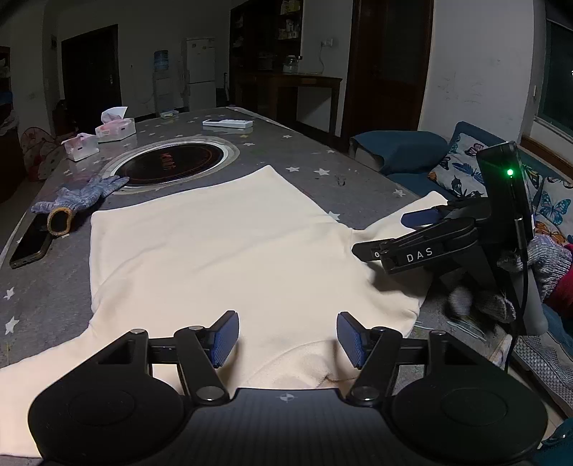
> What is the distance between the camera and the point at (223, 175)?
roughly 16.7 inches
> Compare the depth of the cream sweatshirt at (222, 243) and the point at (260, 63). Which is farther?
the point at (260, 63)
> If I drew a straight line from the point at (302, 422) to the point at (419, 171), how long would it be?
roughly 61.7 inches
